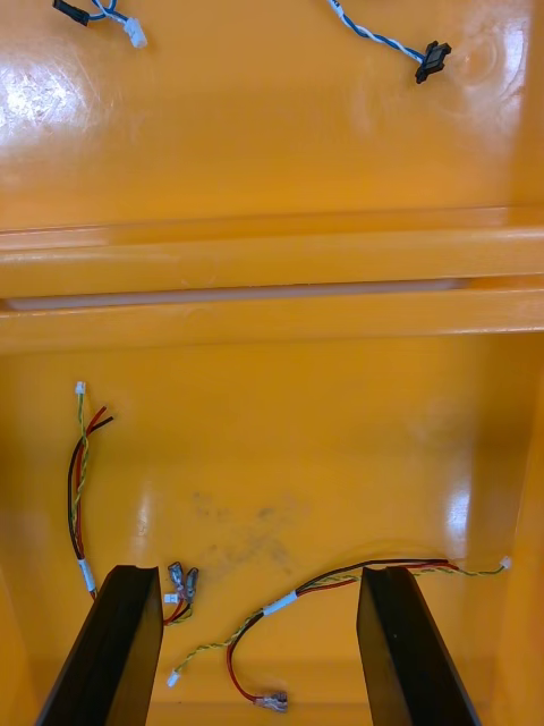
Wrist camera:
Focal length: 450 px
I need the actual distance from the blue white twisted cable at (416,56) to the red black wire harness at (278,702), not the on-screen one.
About 36.4 cm.
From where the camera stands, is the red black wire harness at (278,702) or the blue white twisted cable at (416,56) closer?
The blue white twisted cable.
